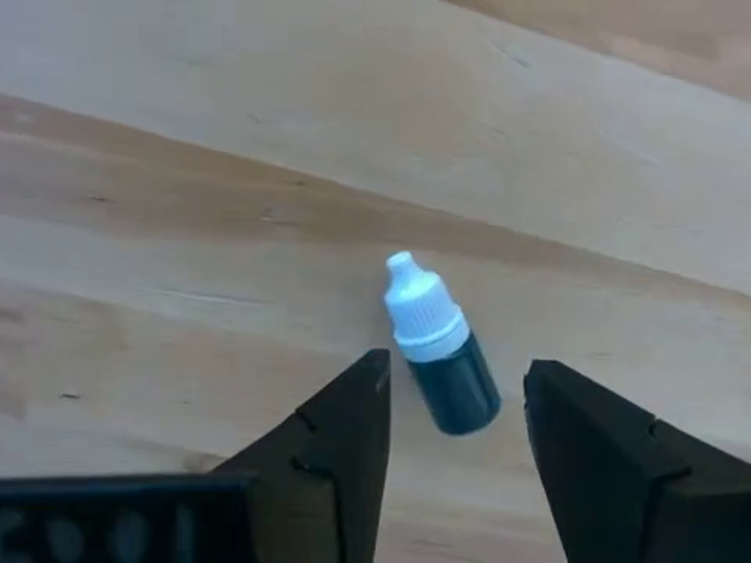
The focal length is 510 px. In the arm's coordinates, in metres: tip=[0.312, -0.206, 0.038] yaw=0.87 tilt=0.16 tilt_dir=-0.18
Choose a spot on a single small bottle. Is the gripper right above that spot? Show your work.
Single small bottle: at (443, 360)
Spot straight below the gripper: (447, 309)
Error right in the image ≈ 0.000 m
Error up in the image ≈ -0.013 m
Image right, in the arm's axes = (cos(yaw), sin(yaw)) = (cos(0.87), sin(0.87)) = (0.645, 0.764)
Image up, in the arm's axes = (-sin(yaw), cos(yaw)) = (-0.764, 0.645)
Move = error right × image right + error up × image up = 0.000 × (0.645, 0.764) + (-0.013) × (-0.764, 0.645) = (0.010, -0.008) m
New position = tip + move = (0.312, -0.206) + (0.010, -0.008) = (0.322, -0.214) m
Distance to move = √(0.010² + (-0.008)²) = 0.013 m
Lined up (within 0.02 m)? 0.013 < 0.02, so yes
